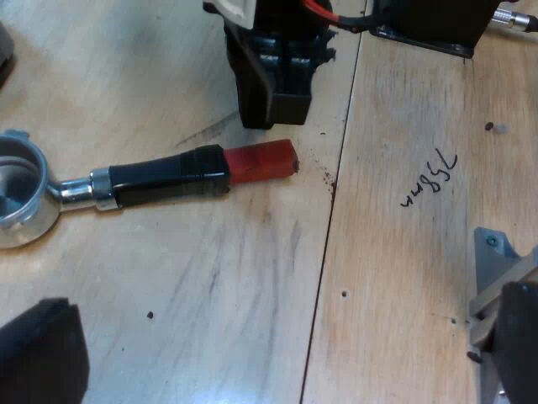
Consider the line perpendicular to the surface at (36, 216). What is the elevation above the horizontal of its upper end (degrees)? 1
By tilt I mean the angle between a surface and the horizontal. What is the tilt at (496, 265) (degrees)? 4
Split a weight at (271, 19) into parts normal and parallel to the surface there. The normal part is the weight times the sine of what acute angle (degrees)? 30
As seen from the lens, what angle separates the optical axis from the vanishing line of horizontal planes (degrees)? 56
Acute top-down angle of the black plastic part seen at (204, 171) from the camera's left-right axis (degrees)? 12
